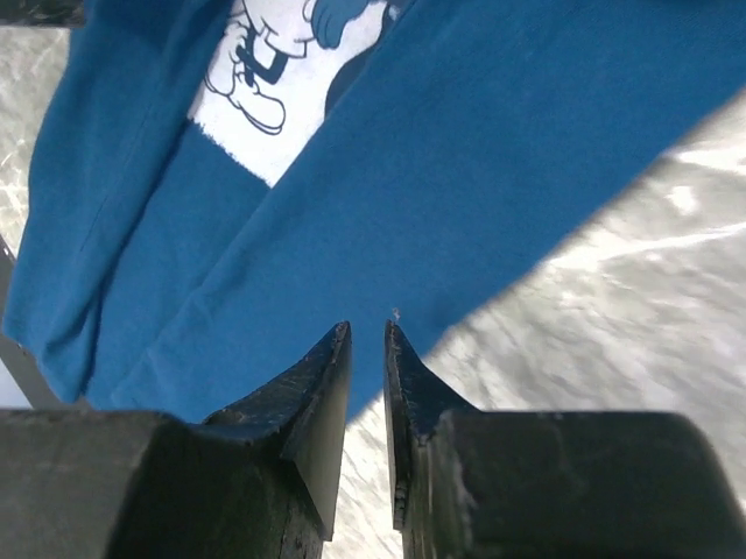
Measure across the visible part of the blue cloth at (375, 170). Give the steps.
Physical size ≈ 14.1 cm
Opposite edges: (375, 51), (375, 391)
Size in the image = 391 − 51 = 340 px
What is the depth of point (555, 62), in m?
0.13
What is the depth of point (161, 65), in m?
0.21
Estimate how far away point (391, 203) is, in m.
0.17
